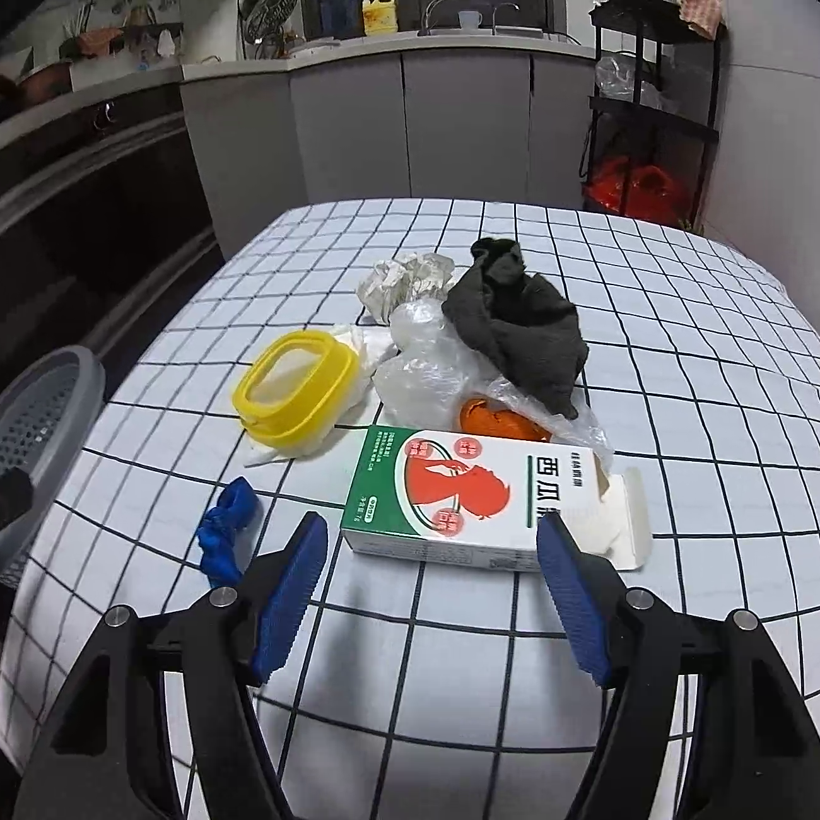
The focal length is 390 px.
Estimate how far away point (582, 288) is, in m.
0.292
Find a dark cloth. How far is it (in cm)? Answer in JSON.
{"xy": [508, 314], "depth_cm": 18.0}
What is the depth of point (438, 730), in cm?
10.8
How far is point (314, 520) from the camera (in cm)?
10.8
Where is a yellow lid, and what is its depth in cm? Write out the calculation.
Position in the image: (291, 394)
Opposite edges: (261, 442), (330, 334)
Span in pixels = sqrt((330 - 261)^2 + (442 - 334)^2) = 128 px
Actual span ≈ 6.6 cm
Distance from the camera = focal length * actual span / span in pixels = 390 * 6.6 / 128 = 20.1 cm
